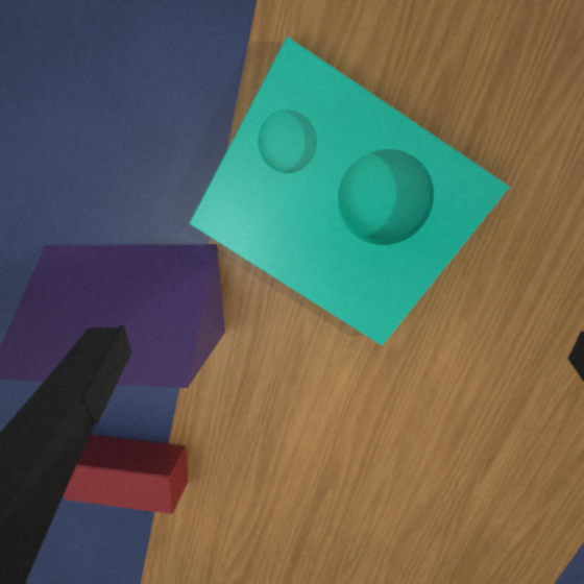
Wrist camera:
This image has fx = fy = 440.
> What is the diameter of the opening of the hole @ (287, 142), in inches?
1
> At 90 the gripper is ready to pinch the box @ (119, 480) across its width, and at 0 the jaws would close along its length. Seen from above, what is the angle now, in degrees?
1
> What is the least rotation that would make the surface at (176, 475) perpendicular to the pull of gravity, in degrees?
90
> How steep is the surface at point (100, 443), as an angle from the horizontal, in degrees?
90
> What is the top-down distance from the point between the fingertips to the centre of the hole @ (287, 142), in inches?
2
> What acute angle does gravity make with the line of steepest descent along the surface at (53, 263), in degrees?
41
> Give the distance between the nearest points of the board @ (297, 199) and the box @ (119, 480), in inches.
5
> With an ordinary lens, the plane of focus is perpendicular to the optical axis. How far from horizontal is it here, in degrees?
21
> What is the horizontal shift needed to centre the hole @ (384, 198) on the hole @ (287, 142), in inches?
2
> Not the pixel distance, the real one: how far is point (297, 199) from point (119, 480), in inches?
7
